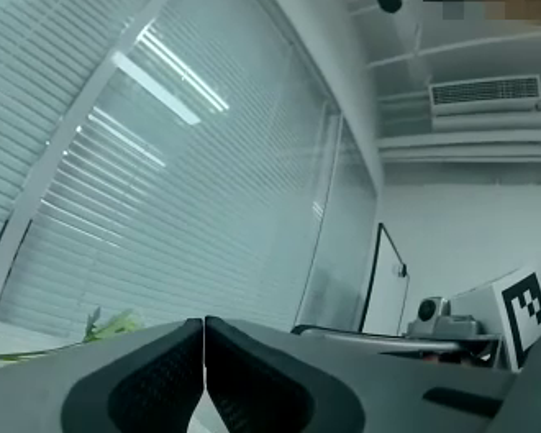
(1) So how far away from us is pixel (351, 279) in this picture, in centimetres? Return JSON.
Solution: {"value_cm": 180.7}
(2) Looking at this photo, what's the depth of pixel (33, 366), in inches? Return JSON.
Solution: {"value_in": 1.8}
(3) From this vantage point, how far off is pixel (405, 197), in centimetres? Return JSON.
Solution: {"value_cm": 243.2}
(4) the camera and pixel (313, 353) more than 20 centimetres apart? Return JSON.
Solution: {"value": false}
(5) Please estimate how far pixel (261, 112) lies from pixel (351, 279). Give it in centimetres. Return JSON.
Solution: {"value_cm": 139.6}
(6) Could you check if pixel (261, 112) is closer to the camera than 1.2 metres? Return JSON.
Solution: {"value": true}
